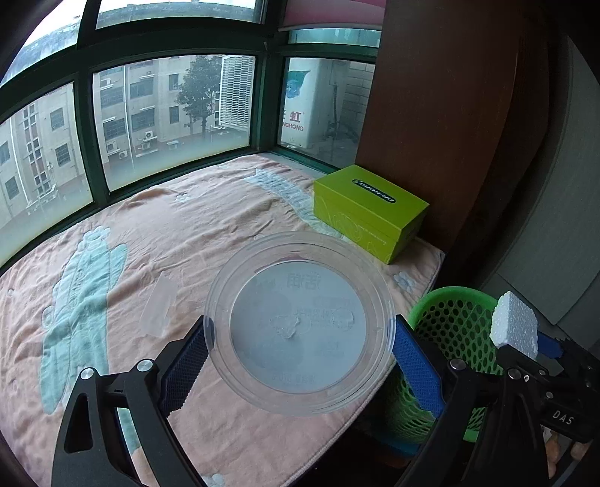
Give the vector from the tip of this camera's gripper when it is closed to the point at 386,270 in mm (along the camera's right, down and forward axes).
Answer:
(158, -7, 268)

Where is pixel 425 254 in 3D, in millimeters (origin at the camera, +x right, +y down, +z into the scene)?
(268, 0, 440)

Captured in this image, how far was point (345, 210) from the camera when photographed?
43.0 cm

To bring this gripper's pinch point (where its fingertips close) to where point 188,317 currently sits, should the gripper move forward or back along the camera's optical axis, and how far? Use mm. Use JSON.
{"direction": "forward", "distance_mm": 163}

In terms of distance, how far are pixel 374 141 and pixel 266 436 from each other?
57.1 cm

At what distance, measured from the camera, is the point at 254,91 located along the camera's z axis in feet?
2.24

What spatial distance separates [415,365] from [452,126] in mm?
461

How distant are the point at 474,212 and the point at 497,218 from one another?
0.34 metres

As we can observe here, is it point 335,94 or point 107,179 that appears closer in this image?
point 107,179

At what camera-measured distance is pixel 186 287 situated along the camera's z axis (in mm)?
330

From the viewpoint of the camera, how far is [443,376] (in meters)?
0.06

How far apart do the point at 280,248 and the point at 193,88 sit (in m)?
0.73

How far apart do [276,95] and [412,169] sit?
1.951 feet

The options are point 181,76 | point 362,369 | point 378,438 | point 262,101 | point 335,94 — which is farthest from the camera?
point 335,94

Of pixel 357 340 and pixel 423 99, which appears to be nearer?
pixel 357 340

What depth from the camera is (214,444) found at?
17.4 cm

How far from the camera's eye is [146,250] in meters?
0.38

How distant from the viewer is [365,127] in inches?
18.05

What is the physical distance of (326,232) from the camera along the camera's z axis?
0.47 metres

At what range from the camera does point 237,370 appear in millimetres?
101

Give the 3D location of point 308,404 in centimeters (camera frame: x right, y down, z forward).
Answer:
(0.4, 7.4, 9.7)

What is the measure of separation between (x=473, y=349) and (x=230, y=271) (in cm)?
48.8

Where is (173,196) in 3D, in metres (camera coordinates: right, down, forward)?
(-0.332, -0.154, 0.530)

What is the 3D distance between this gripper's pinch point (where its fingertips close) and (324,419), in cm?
17.3

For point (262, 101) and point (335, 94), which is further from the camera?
point (335, 94)

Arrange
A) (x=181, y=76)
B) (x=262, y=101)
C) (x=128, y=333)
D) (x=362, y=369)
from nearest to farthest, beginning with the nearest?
(x=362, y=369), (x=128, y=333), (x=181, y=76), (x=262, y=101)

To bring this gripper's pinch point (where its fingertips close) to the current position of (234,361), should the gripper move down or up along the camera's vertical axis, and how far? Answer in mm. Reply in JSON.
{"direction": "down", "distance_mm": 18}
